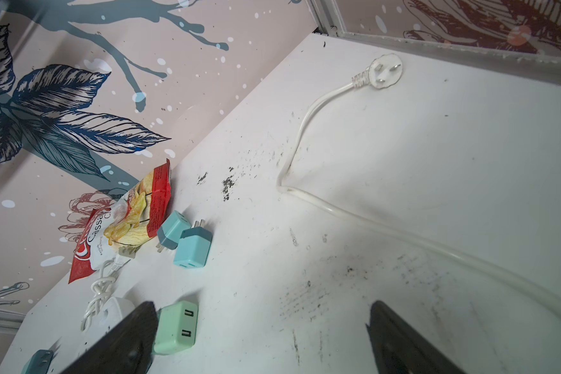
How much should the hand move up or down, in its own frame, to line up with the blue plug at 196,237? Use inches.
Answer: 3.6 down
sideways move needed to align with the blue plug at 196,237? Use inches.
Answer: 3.2 left
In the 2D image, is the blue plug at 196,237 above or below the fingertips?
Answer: above
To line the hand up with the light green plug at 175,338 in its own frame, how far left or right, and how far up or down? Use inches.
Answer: 3.4 left and 5.3 down
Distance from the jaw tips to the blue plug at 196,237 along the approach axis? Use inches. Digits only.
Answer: 6.3
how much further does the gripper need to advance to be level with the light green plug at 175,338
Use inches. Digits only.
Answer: 2.6
